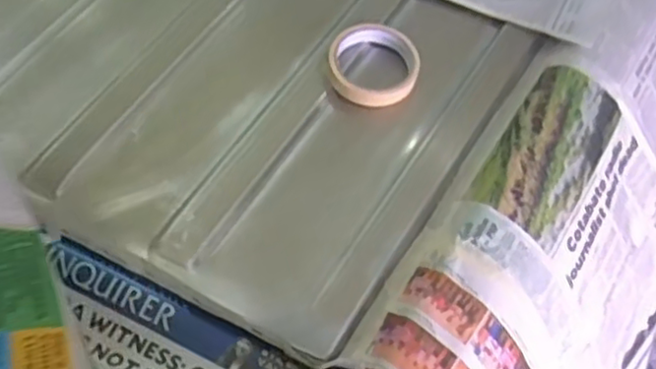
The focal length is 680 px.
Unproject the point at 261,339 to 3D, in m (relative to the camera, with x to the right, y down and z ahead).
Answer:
(-0.055, 0.129, 0.552)

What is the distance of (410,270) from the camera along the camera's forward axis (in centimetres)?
59.6

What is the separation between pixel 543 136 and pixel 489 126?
0.053 metres

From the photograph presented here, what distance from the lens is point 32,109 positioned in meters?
0.683

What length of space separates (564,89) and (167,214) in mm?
413

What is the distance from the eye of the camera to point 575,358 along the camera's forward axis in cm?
67.7

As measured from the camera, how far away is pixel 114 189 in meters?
0.631

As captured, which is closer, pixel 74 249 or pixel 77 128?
pixel 74 249

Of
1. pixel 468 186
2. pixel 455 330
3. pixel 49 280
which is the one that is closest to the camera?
pixel 49 280

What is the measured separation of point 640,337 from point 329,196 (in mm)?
455

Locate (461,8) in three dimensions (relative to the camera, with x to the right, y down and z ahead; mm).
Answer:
(145, -192, 757)

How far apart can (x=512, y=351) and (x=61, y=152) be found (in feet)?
1.508

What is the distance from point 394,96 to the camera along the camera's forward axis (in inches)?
27.46

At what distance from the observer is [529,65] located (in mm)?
736

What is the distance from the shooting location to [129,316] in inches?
21.94

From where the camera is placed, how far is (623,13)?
0.766 m

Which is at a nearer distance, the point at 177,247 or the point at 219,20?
the point at 177,247

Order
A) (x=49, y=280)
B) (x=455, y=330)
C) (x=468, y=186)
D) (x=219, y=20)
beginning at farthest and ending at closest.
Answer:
(x=219, y=20) > (x=468, y=186) > (x=455, y=330) > (x=49, y=280)

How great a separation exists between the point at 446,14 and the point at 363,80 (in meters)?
0.124

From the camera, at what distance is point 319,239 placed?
0.595 metres

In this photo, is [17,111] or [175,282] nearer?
[175,282]

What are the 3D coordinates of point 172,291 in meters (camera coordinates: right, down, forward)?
(-0.133, 0.092, 0.571)

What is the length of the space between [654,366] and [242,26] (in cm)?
74.2
